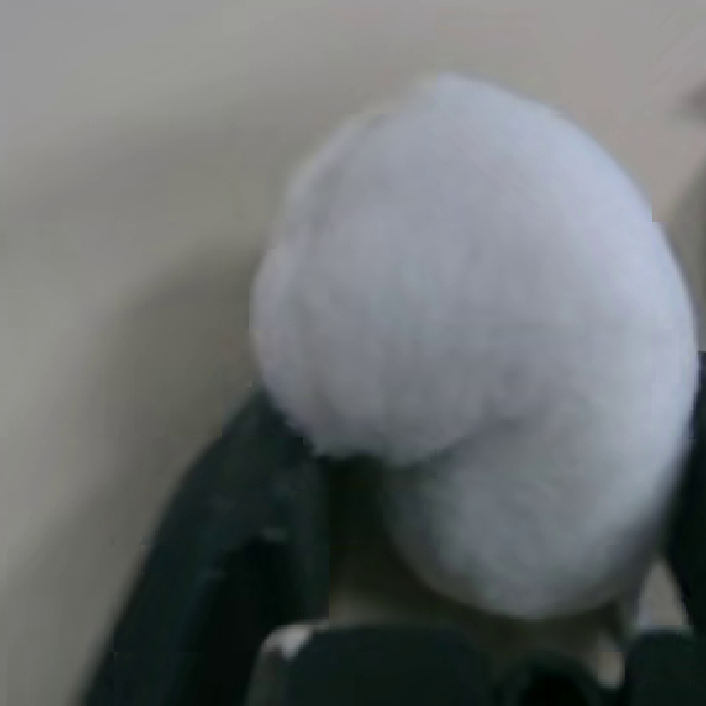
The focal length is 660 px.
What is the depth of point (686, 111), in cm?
14.1
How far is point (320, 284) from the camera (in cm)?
6.6
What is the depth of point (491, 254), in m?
0.066
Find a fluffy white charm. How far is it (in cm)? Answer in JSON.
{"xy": [471, 321], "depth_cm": 6.5}
